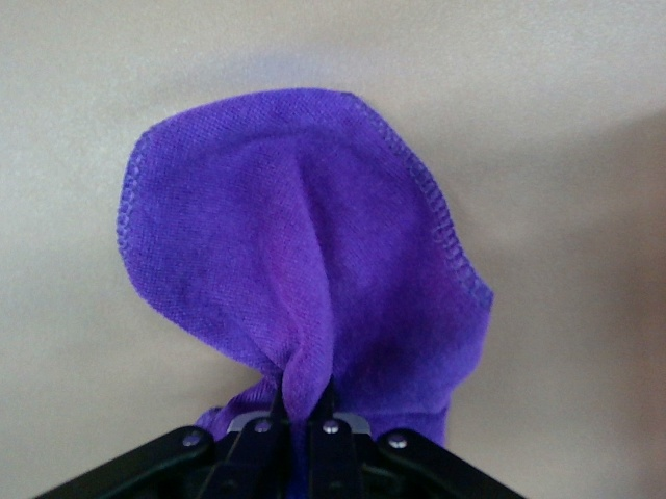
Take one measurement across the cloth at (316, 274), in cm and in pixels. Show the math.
Physical span ≈ 9.8 cm
Opposite edges: (191, 334), (449, 212)
Apparent span = √((449 − 191)² + (334 − 212)²) = 285 px
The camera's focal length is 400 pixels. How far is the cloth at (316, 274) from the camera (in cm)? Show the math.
Distance = focal length × physical span ÷ apparent span = 400 × 9.8 ÷ 285 = 13.8 cm
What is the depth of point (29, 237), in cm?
14.5
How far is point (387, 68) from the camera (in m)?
0.14
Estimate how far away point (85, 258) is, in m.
0.15
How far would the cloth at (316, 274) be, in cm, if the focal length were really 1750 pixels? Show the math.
Distance = focal length × physical span ÷ apparent span = 1750 × 9.8 ÷ 285 = 60.2 cm
